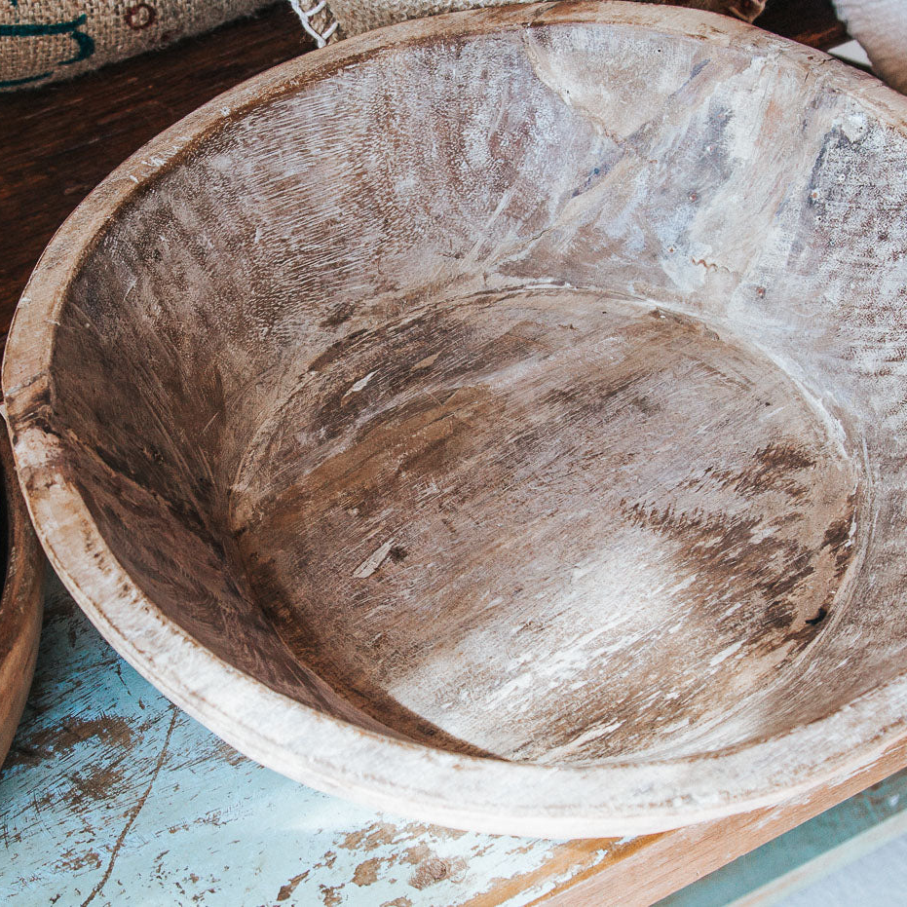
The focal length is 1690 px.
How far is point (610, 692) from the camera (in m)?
0.637
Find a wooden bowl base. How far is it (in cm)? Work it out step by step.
Position in the image: (569, 539)
Edges: (233, 506), (854, 544)
Size in the image = √((854 − 233)² + (544 − 506)²) = 622 px
True size ≈ 25.2 cm
Depth = focal length × true size ÷ size in the image = 1690 × 25.2 ÷ 622 = 68.5 cm
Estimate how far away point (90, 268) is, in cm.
65.9
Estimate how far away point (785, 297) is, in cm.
72.9
